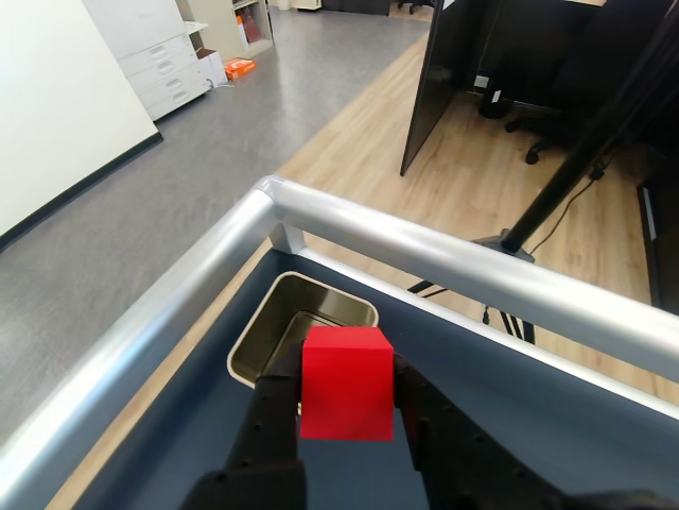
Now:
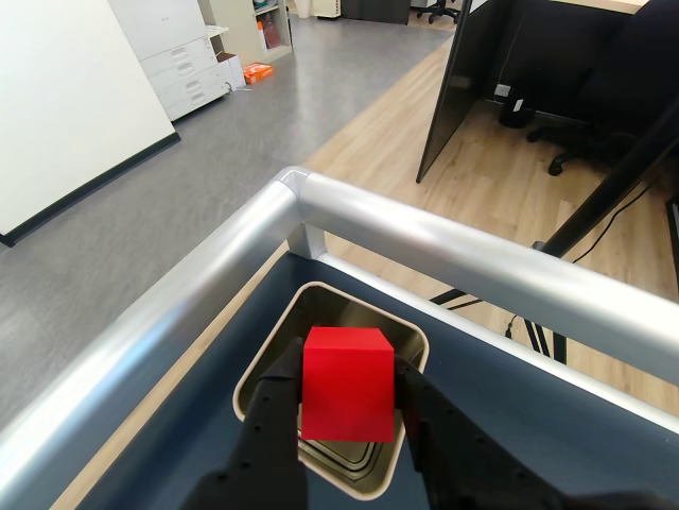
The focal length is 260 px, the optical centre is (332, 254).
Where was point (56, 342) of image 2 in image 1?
[51, 347]
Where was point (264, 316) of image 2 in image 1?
[253, 307]
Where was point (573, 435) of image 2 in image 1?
[518, 393]
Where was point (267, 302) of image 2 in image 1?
[255, 294]
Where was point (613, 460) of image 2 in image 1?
[553, 414]
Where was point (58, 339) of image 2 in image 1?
[53, 344]
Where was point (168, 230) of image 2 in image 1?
[156, 231]
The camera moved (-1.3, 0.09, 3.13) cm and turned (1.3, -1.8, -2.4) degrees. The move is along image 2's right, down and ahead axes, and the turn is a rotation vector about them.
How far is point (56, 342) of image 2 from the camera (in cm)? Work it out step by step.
In image 1: (51, 347)
Lens distortion: small
Without the rotation = (51, 347) rotated by (-1.3, 1.8, 2.4) degrees = (62, 339)
Parallax in x = 62 - 56 = 6 px, too small to triangulate
Depth by eye ≈ 91.1 cm
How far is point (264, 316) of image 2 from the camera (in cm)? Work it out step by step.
In image 1: (253, 307)
Lens distortion: small
Without the rotation = (253, 307) rotated by (-1.3, 1.8, 2.4) degrees = (259, 309)
Parallax in y = 309 - 316 = -7 px, too small to triangulate
Depth by eye ≈ 23.1 cm
